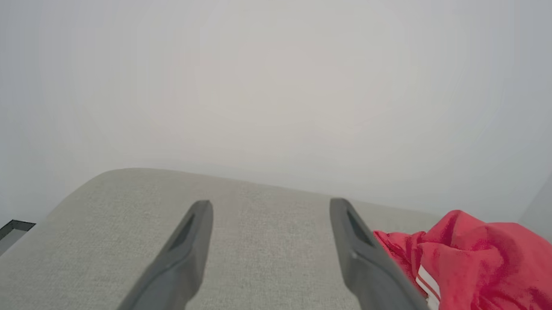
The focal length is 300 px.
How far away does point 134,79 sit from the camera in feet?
2.01

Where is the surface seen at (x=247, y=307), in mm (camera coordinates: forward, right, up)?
(291, -29, -151)

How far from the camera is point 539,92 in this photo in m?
0.62

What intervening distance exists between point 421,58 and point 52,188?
91.7 cm

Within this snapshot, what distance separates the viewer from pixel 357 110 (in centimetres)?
63.5

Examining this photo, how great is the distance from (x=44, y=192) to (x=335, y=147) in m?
0.74

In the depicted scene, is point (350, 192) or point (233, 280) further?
point (350, 192)

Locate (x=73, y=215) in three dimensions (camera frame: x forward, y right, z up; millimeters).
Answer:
(388, -271, -81)

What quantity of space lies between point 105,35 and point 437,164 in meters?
0.77

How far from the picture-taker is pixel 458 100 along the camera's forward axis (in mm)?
629

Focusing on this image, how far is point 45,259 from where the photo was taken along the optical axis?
0.31 m

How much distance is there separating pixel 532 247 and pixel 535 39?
0.49 meters

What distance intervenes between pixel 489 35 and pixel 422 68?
13.7 centimetres

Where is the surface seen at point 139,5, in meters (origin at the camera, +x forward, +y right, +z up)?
(0.547, -0.254, 0.280)

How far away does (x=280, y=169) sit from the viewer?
2.264 ft

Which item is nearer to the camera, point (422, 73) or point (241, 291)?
point (241, 291)

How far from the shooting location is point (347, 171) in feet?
2.28

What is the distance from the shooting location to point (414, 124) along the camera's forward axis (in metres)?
0.65

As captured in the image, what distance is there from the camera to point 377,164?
690mm

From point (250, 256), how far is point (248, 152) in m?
0.35

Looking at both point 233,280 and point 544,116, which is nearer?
point 233,280
